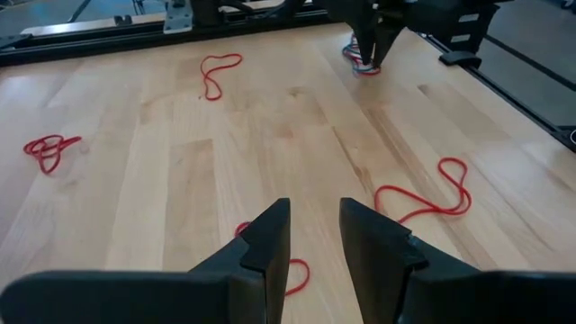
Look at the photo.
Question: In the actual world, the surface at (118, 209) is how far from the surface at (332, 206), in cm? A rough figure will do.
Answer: 20 centimetres

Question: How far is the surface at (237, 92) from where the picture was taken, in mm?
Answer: 407 millimetres

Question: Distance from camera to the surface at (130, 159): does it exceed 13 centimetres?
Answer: Yep

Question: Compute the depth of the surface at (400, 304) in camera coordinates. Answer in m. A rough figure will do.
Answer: 0.06 metres

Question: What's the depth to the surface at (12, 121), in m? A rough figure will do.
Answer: 0.38 metres

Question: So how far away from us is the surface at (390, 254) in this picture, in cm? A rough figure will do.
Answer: 7 centimetres

